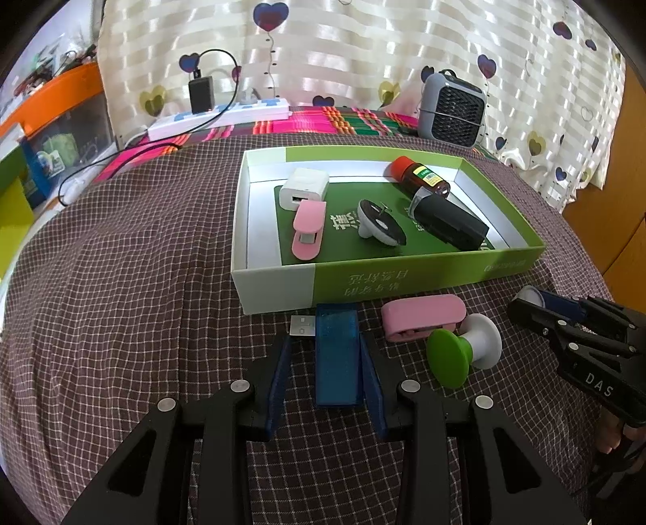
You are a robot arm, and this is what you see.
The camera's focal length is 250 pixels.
**Question:** From the camera, how far is the spot at (267,323) in centimeters? Answer in JSON.
**Answer:** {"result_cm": 13.2}

**Question:** Estimate the camera's range to the spot at (273,240). I need it in centimeters. Answer in JSON.
**Answer:** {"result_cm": 16.9}

**Question:** At what distance from the camera does the spot at (141,240) appear in centimeters? Answer in JSON.
**Answer:** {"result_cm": 16.5}

**Question:** Please estimate how far the spot at (243,468) lies from the spot at (372,189). I need it in centimeters. Answer in JSON.
**Answer:** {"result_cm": 22.8}

**Question:** distance from camera to the spot at (370,245) in centimeters? Answer in JSON.
**Answer:** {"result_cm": 17.3}

**Question:** Measure how far the spot at (273,240) and the spot at (392,425) are from each other. I need it in centimeters. Answer in JSON.
**Answer:** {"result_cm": 13.8}

**Question:** What's the camera's distance to the spot at (392,425) in centimeters? Answer in JSON.
**Answer:** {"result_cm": 6.1}

